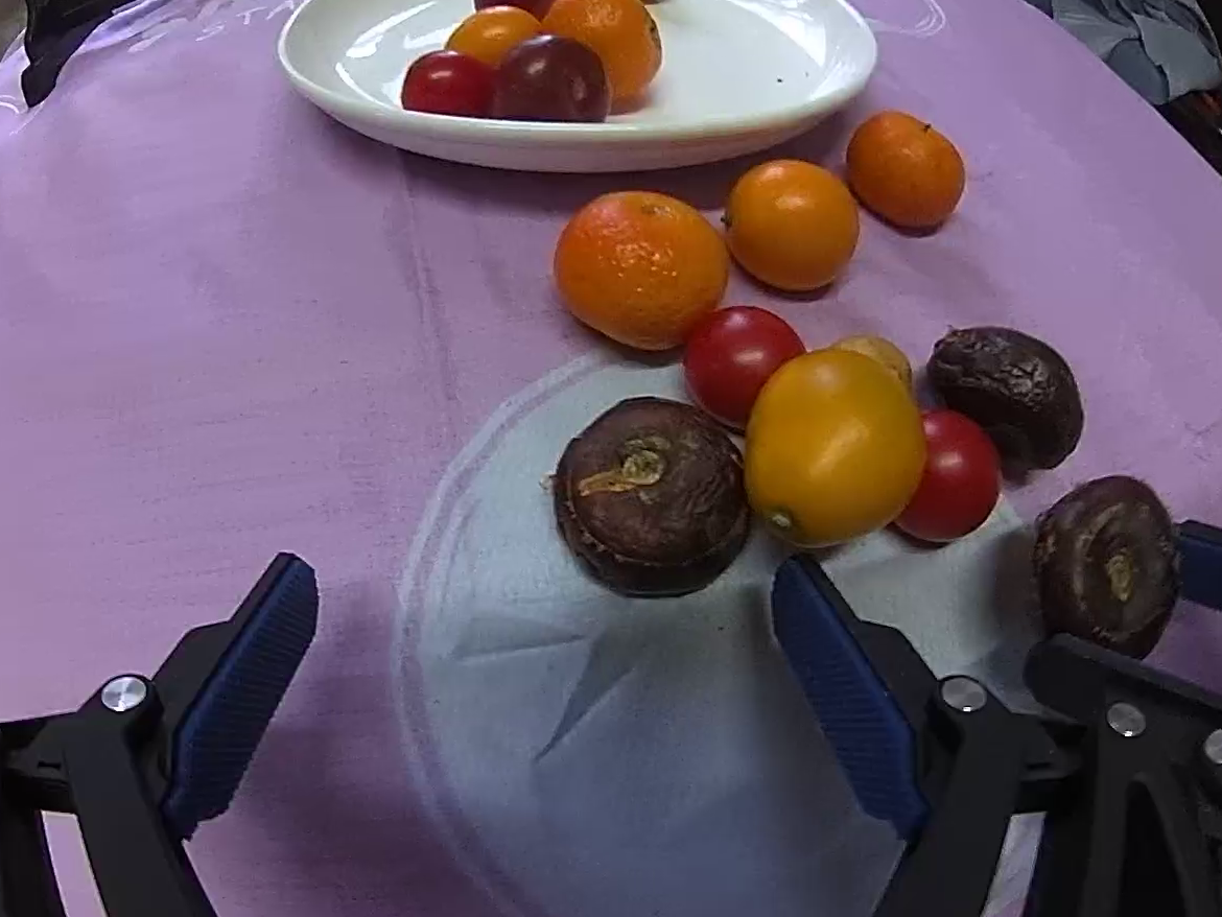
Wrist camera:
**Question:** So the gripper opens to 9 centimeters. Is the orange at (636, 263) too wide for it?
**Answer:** no

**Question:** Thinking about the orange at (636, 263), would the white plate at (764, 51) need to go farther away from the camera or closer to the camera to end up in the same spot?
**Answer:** closer

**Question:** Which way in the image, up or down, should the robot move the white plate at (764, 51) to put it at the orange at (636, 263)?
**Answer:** down

